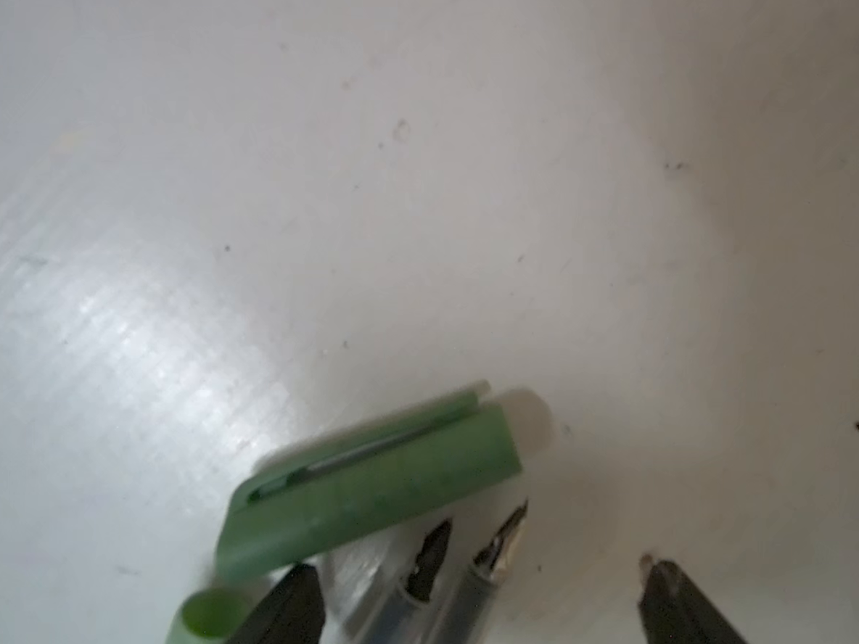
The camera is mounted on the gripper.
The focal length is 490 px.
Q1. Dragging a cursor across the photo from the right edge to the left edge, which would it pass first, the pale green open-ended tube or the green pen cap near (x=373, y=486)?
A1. the green pen cap

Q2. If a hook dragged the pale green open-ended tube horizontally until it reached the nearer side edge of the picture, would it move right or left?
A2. left

